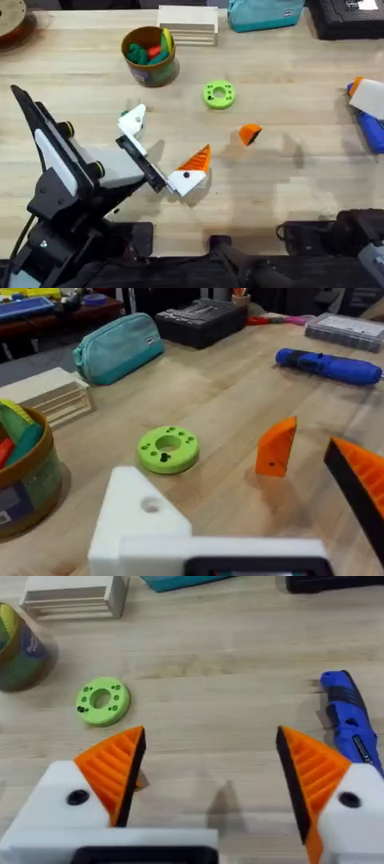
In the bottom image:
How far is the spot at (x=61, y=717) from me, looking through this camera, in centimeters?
About 52 centimeters from the camera.
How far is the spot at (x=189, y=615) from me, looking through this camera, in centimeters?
About 56 centimeters from the camera.
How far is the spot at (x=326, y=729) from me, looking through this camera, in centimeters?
About 43 centimeters from the camera.
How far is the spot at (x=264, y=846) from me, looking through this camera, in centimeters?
About 39 centimeters from the camera.
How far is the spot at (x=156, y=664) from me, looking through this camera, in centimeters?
About 53 centimeters from the camera.
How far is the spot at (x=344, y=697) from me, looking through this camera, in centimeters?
About 41 centimeters from the camera.
